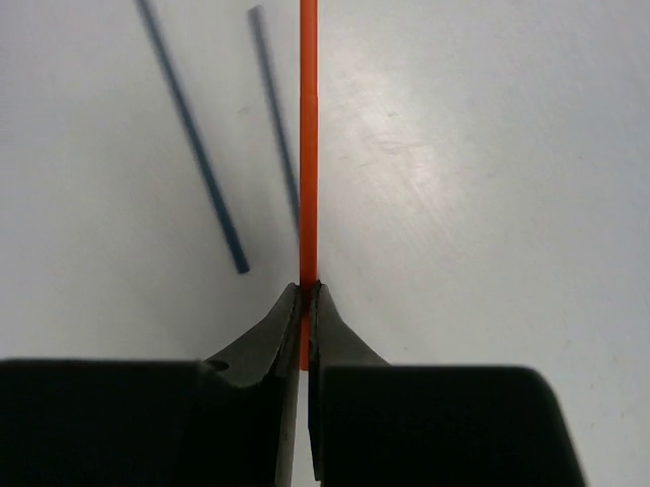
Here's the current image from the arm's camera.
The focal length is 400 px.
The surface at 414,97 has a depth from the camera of 21cm.
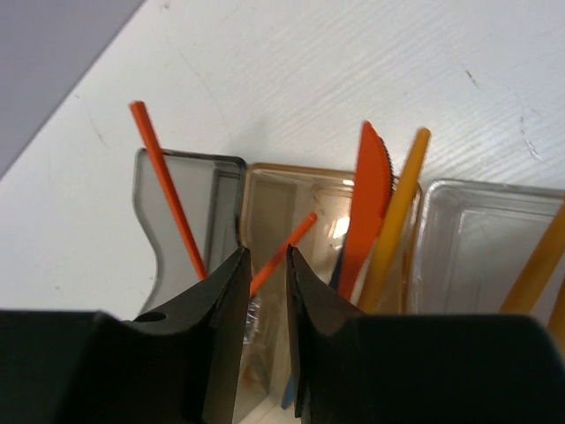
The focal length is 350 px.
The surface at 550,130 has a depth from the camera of 16cm.
